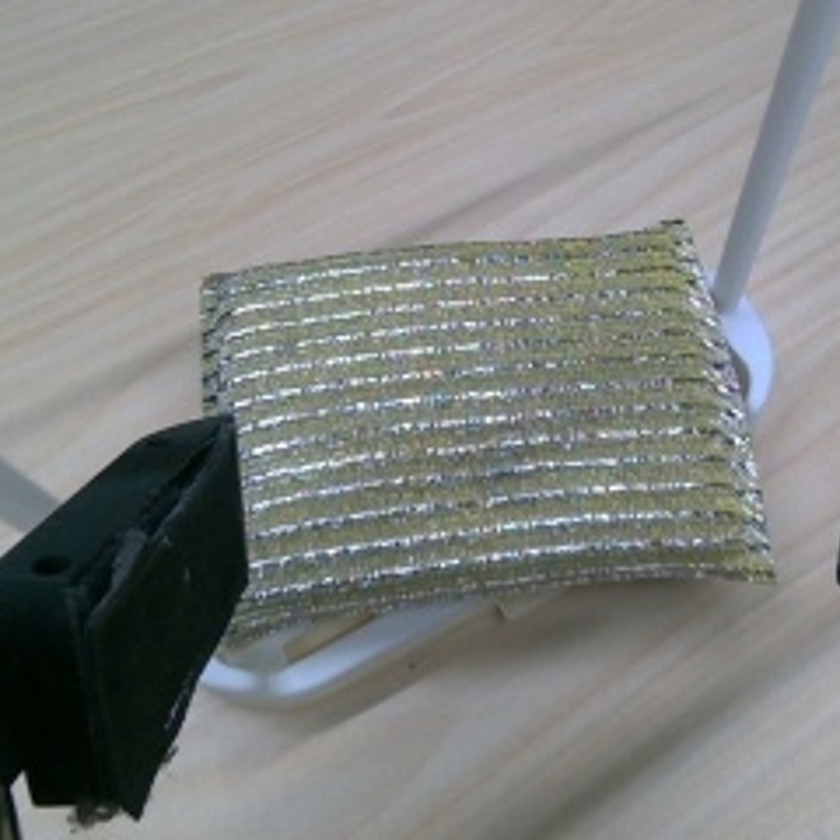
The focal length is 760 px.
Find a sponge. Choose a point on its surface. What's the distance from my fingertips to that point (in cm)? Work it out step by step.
Where the fingertips would meet: pixel (545, 463), depth ≈ 11.2 cm
Sponge: pixel (481, 428), depth ≈ 16.9 cm
Ahead = object depth - fingertip depth = 16.9 - 11.2 = 5.7 cm
Right of the fingertips ≈ -0.9 cm
Down from the fingertips ≈ -0.4 cm
Total distance = √(ahead² + right² + down²) = √(5.7² + (-0.9)² + (-0.4)²) = 5.8 cm
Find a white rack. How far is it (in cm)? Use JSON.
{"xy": [334, 652], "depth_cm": 17.0}
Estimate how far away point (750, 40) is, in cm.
28.5
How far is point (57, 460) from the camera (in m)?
0.22
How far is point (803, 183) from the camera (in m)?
0.25
